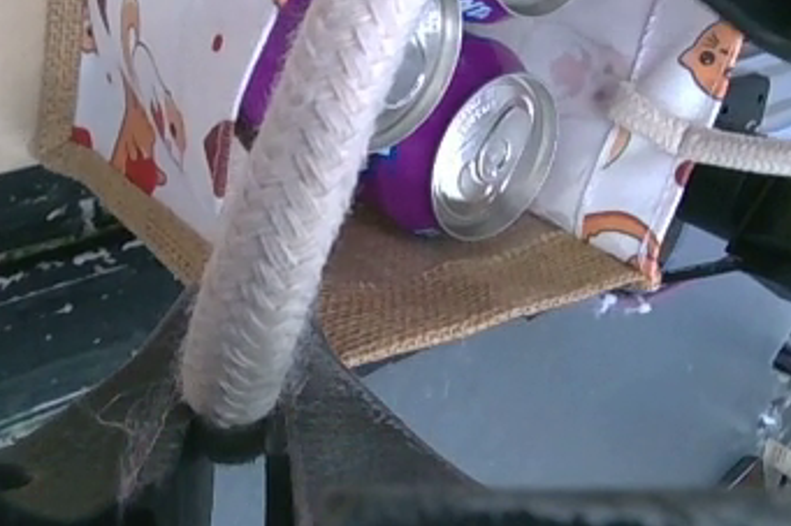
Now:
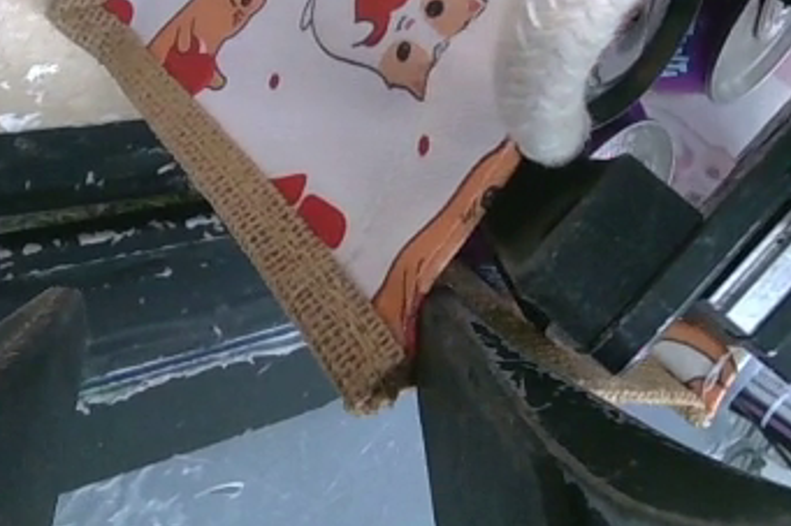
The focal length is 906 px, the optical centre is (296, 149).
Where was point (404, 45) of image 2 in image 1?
moved
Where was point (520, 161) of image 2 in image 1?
moved
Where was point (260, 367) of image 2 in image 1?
hidden
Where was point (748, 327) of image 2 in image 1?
moved
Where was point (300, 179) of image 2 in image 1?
moved
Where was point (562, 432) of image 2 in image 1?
on the gripper
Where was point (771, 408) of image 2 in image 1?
out of view
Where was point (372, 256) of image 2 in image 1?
moved
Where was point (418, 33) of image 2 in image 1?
moved
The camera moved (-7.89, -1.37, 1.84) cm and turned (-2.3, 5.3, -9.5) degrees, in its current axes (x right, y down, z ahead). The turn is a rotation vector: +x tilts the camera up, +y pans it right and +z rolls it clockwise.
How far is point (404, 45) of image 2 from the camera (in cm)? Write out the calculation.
Same point in image 1: it moved, so can't triangulate
Depth by eye ≈ 16.2 cm
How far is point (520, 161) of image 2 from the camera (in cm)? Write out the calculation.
Same point in image 1: it moved, so can't triangulate
Depth by eye ≈ 14.2 cm
